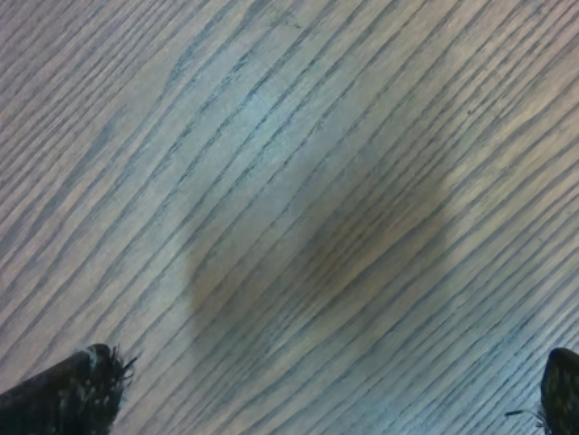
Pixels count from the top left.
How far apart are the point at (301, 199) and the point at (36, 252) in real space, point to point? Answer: 118 mm
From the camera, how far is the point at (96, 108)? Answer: 191 mm
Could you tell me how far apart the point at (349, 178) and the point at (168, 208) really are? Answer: 80 mm
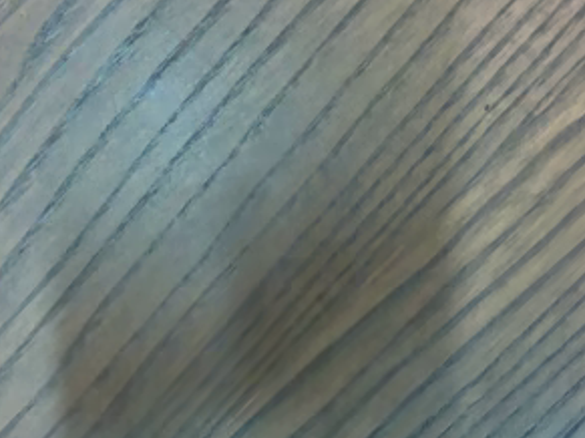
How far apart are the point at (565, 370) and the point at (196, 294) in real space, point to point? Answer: 111 mm
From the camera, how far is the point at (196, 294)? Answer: 186 mm
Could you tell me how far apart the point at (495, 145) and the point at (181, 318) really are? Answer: 103 mm
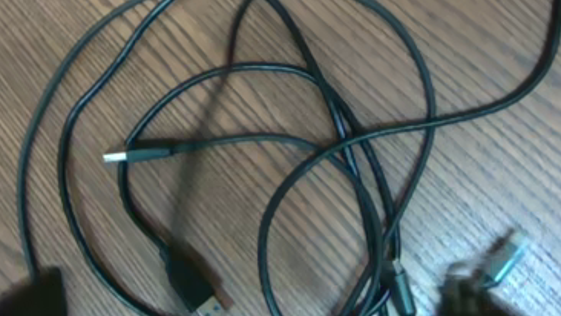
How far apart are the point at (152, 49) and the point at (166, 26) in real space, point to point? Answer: 16 mm
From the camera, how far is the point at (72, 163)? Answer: 288 mm
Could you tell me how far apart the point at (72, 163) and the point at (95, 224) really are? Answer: 39 mm
